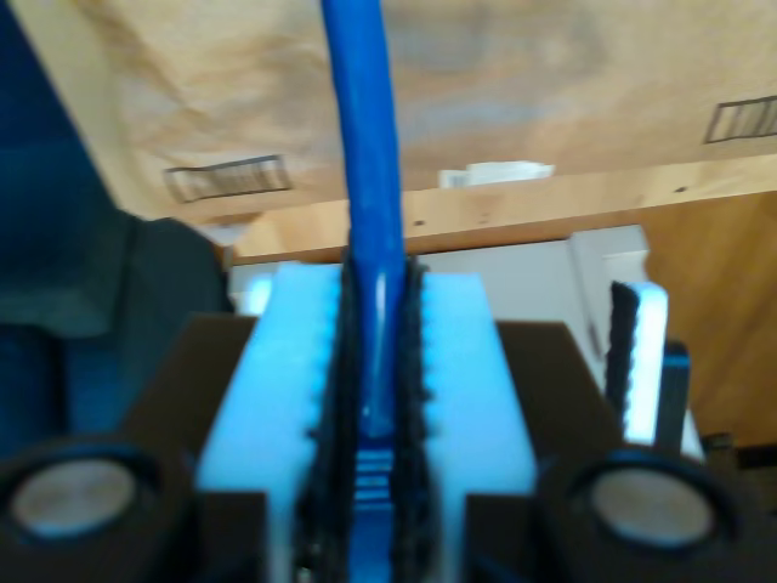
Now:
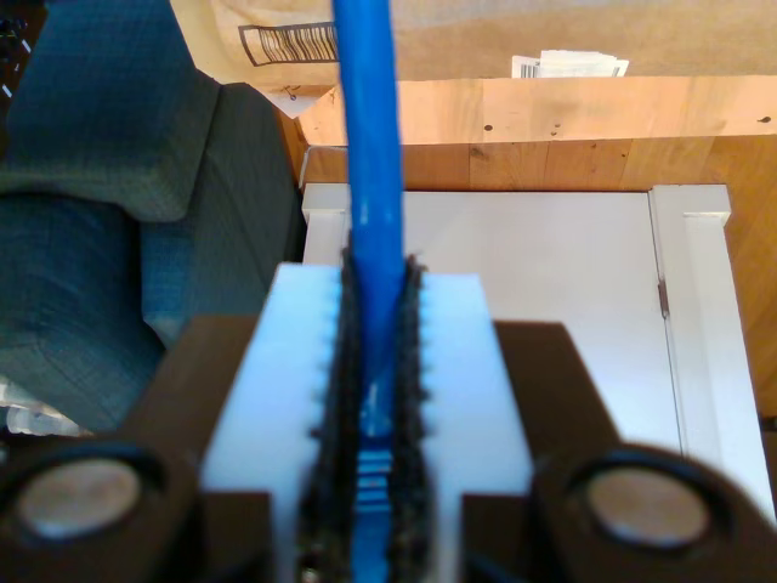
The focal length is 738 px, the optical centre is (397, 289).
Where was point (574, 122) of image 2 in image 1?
[501, 214]
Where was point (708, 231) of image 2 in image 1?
[627, 271]
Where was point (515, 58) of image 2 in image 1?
[443, 172]
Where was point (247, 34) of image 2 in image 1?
[173, 176]
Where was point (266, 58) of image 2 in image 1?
[194, 196]
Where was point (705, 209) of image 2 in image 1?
[624, 250]
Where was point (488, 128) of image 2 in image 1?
[420, 223]
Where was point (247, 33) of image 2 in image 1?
[173, 175]
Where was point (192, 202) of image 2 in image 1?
[117, 311]
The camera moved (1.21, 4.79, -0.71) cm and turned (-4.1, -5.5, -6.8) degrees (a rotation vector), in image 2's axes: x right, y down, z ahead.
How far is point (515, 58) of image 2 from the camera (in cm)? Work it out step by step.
In image 1: (443, 172)
Lens distortion: small
Without the rotation = (443, 172) rotated by (4.1, 5.5, 6.8) degrees = (533, 126)
Disparity in y = 126 - 58 = 68 px
Pixels from centre = 126 - 289 = -163 px
Depth = (focal length * move down - pixels from centre * move ahead) / disparity = (738 * 4.79 - (-163) * (-0.71)) / 68 = (3535.02 - 115.73) / 68 = 3419.29 / 68 = 50.3 cm
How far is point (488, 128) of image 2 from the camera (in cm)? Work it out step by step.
In image 1: (420, 223)
Lens distortion: small
Without the rotation = (420, 223) rotated by (4.1, 5.5, 6.8) degrees = (503, 176)
Disparity in y = 176 - 128 = 48 px
Pixels from centre = 176 - 289 = -113 px
Depth = (focal length * move down - pixels from centre * move ahead) / disparity = (738 * 4.79 - (-113) * (-0.71)) / 48 = (3535.02 - 80.23) / 48 = 3454.79 / 48 = 72.0 cm
